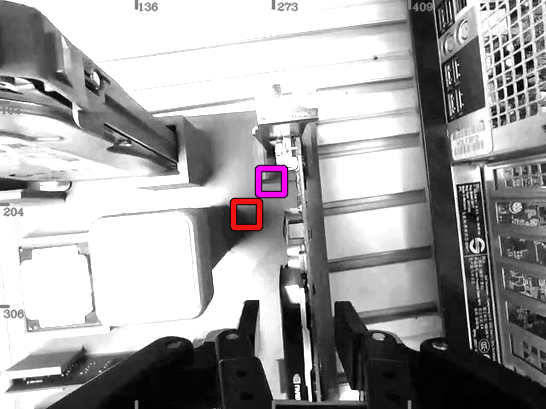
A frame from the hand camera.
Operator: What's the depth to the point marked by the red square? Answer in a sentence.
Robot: The depth of the point marked by the red square is 22.6 cm.
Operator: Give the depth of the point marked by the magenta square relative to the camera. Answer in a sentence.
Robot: The point marked by the magenta square sits 21.9 cm from the camera.
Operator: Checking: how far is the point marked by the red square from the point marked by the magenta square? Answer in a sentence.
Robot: The 3D distance between the point marked by the red square and the point marked by the magenta square comes to 2.8 cm.
